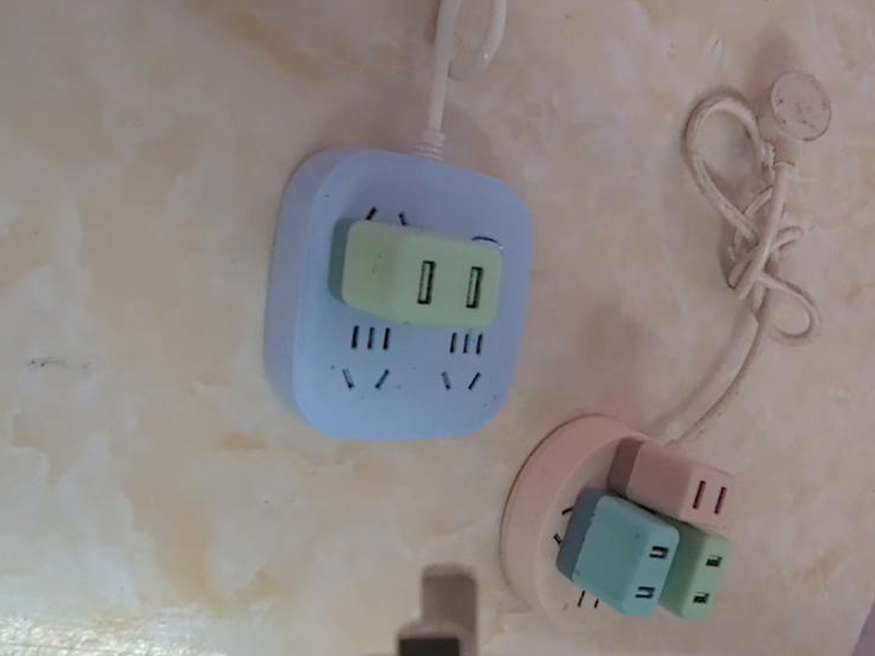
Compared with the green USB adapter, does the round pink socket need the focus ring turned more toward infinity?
yes

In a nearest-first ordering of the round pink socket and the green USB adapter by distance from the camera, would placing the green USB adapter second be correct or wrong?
wrong

